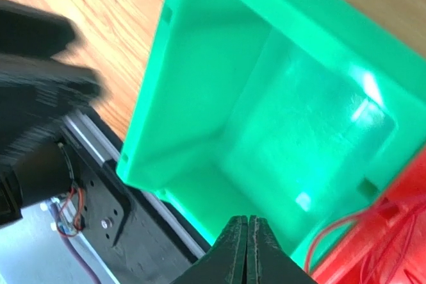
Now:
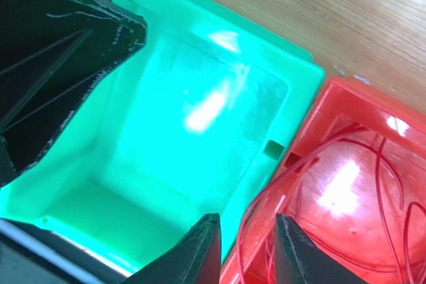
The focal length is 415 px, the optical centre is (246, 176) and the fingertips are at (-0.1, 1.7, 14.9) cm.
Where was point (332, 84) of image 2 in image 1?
out of view
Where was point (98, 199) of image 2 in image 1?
[213, 183]
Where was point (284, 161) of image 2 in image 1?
[376, 204]
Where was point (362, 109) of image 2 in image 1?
out of view
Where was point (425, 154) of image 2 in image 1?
out of view
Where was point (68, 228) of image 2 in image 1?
[180, 205]
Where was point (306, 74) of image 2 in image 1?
[419, 116]
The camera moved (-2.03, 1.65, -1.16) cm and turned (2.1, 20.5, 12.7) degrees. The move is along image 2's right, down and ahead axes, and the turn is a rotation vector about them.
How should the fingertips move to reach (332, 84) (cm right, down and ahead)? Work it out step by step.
Match in image 1: out of view, so can't triangulate
Estimated depth ≈ 14.4 cm
Right of the camera = (x - centre x) · depth / focal length = (332 - 246) · 14.4 / 415 = 3.0 cm
Down from the camera = (y - centre y) · depth / focal length = (84 - 176) · 14.4 / 415 = -3.2 cm
From the fingertips = (right, down, depth) - fingertips = (3.0, -3.2, 14.4) - (-0.1, 1.7, 14.9) = (3.1, -4.9, -0.5) cm
Between the fingers? no
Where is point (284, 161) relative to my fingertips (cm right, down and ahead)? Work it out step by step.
Match in image 1: (376, 204)
Lens distortion: small
Corrected for the turn = (376, 204) rotated by (-2.1, -20.5, -12.7) degrees = (229, 206)
Parallax in x = 229 - 284 = -55 px
Pixels from centre = 229 - 246 = -17 px
Depth = (focal length · move right - pixels from centre · move ahead) / parallax = (415 · (-2.03) - (-17) · (-1.16)) / (-55) = (-842.45 - 19.72) / (-55) = -862.17 / (-55) = 15.7 cm
Right of the camera = (x - centre x) · depth / focal length = (284 - 246) · 15.7 / 415 = 1.4 cm
Down from the camera = (y - centre y) · depth / focal length = (161 - 176) · 15.7 / 415 = -0.6 cm
From the fingertips = (right, down, depth) - fingertips = (1.4, -0.6, 15.7) - (-0.1, 1.7, 14.9) = (1.5, -2.3, 0.8) cm
Between the fingers? no
